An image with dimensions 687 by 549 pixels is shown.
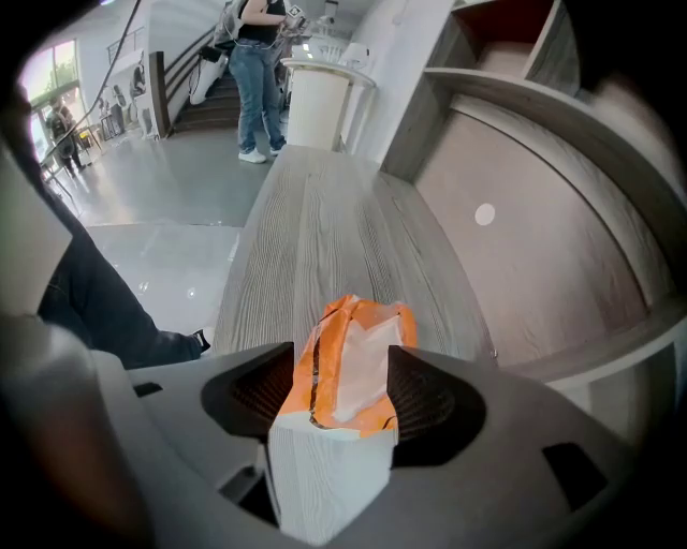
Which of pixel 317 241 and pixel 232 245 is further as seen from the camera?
pixel 232 245

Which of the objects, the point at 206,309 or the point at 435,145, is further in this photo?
the point at 206,309

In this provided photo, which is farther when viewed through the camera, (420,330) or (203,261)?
(203,261)

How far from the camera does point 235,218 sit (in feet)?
2.673

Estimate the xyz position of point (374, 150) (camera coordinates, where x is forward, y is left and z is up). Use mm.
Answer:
(853, -209, 730)

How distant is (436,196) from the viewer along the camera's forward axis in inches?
16.45

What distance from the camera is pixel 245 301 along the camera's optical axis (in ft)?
0.582

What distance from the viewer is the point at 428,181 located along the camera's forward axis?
0.444m

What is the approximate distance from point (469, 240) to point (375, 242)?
241mm

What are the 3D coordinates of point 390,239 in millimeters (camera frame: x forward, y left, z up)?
(304, -97, 58)

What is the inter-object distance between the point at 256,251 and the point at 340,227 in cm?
14.8

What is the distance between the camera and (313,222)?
27.5 centimetres

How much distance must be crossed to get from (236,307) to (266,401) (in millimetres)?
145

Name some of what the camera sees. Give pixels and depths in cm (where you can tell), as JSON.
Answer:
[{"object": "white pedestal table", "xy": [317, 102]}, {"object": "low wooden platform", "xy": [323, 216], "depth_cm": 29.1}]

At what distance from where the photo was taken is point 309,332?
0.588 ft

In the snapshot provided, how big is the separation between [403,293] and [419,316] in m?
0.044

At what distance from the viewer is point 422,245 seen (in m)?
0.326

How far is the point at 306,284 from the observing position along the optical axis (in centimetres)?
21.0
